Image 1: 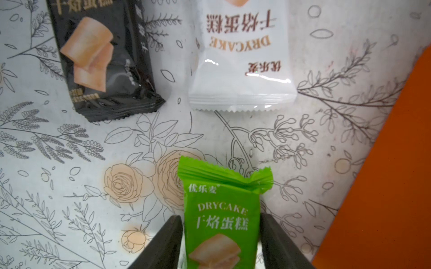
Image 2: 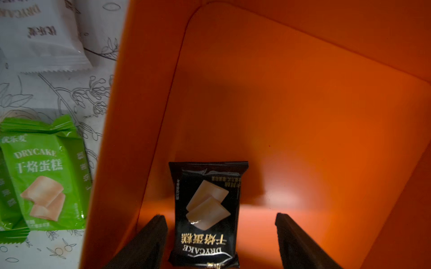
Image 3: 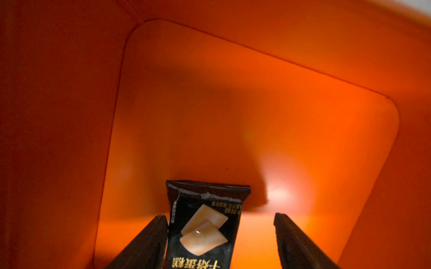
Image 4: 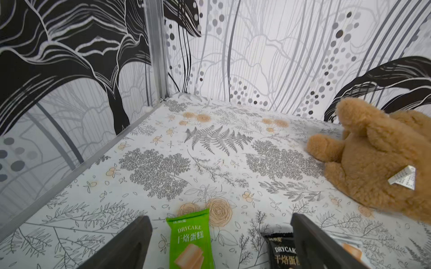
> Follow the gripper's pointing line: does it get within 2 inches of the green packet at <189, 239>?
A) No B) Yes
A
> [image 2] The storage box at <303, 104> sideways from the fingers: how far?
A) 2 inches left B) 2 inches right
B
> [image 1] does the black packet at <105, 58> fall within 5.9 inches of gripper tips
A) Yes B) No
A
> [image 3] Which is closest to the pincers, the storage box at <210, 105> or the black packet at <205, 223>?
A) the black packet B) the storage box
A
